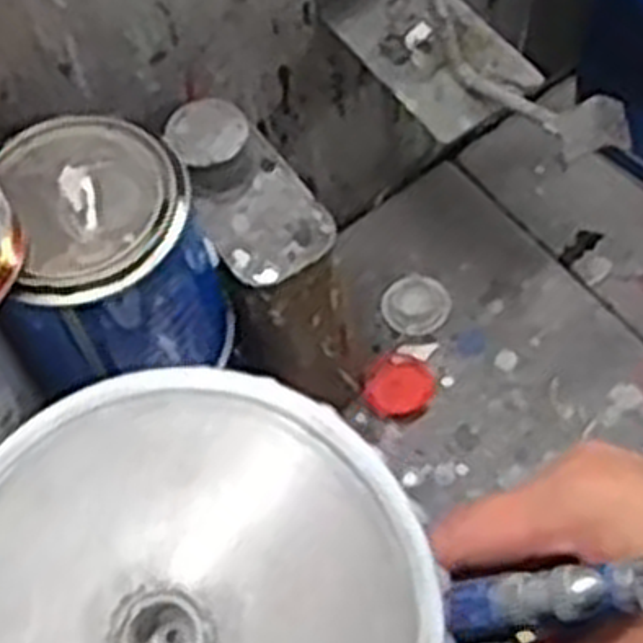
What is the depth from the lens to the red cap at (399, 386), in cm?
84.7
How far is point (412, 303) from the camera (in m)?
0.877
